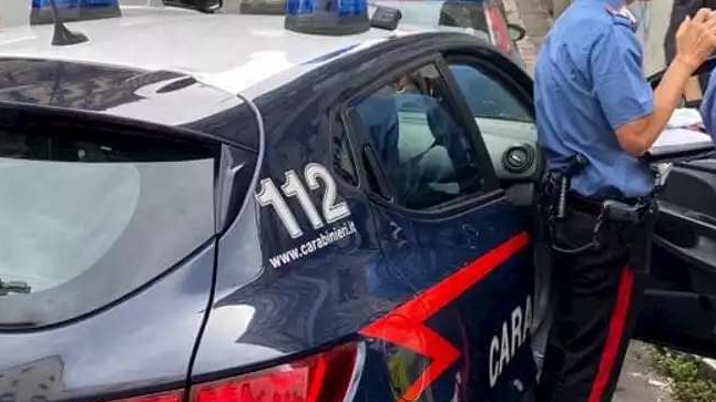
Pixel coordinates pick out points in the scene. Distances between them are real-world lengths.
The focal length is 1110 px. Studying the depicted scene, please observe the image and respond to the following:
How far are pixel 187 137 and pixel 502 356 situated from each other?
4.21 feet

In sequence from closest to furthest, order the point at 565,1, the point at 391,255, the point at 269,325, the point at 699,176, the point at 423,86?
the point at 269,325, the point at 391,255, the point at 423,86, the point at 699,176, the point at 565,1

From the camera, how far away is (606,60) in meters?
3.08

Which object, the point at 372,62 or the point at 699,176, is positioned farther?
the point at 699,176

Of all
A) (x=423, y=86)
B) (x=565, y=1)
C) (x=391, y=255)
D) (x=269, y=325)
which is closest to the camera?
(x=269, y=325)

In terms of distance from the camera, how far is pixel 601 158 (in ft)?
10.5

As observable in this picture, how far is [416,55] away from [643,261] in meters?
0.92

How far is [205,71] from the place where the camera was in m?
2.43

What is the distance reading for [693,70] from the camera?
2.97 metres

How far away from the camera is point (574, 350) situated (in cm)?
336

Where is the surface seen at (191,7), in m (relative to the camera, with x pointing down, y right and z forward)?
(-1.49, -1.28, 8.76)

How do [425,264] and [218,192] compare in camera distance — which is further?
[425,264]

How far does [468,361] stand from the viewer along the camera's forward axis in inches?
106

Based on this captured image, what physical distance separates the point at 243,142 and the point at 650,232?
1.55 metres

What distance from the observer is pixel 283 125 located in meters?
2.27

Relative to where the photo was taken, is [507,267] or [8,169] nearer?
[8,169]

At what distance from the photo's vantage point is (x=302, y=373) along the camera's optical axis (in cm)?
198

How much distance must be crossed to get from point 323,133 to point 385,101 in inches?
17.7

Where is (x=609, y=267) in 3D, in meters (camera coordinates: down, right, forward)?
(0.20, 0.74, 3.24)

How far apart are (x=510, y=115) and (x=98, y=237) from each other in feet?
8.61

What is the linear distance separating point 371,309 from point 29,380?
2.16 ft

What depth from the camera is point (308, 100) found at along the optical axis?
2.39 m

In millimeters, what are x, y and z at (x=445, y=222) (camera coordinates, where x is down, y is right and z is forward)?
(53, 221, 2802)
